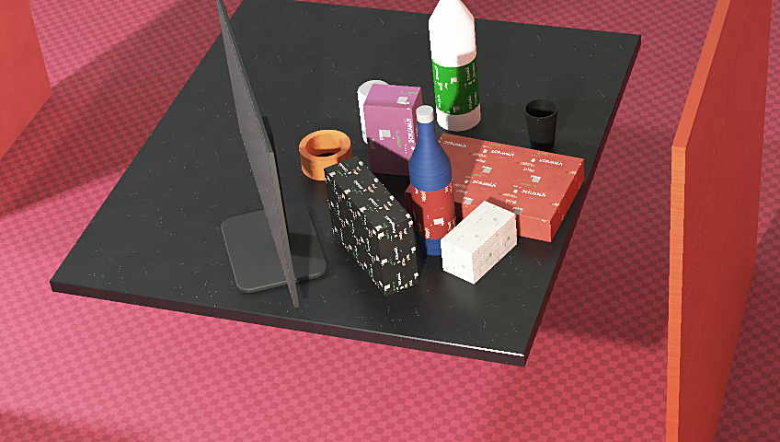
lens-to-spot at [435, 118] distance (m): 3.45
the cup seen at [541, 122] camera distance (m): 3.28
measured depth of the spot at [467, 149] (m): 3.27
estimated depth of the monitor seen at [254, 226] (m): 3.21
